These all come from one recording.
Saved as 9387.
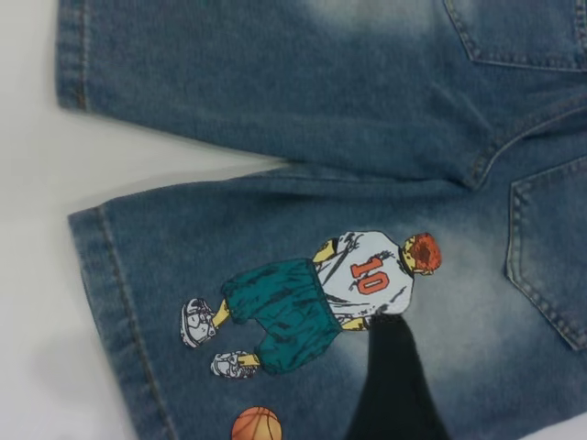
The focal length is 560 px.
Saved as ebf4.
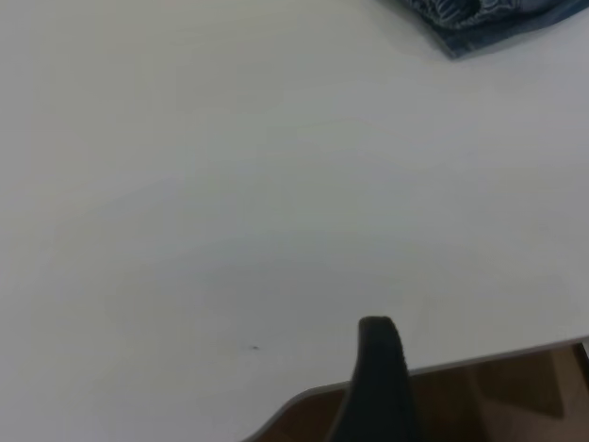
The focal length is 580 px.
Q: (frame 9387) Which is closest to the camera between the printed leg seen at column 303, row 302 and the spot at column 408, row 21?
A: Of the printed leg seen at column 303, row 302 and the spot at column 408, row 21, the one in front from the camera's view is the printed leg seen at column 303, row 302.
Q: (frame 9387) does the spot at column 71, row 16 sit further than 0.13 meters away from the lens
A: Yes
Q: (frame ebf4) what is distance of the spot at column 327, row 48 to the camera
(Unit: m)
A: The spot at column 327, row 48 has a depth from the camera of 0.493 meters.
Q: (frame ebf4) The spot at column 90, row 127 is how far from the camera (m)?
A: The image puts the spot at column 90, row 127 at a depth of 0.469 meters.
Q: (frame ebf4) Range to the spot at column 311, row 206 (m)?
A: The z-distance from the camera to the spot at column 311, row 206 is 0.416 meters.
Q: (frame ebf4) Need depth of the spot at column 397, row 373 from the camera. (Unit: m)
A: The range from the camera to the spot at column 397, row 373 is 0.101 meters.
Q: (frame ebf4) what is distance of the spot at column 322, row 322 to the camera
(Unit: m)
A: The range from the camera to the spot at column 322, row 322 is 0.369 meters.
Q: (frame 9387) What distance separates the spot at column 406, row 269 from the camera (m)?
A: The depth of the spot at column 406, row 269 is 0.306 meters.
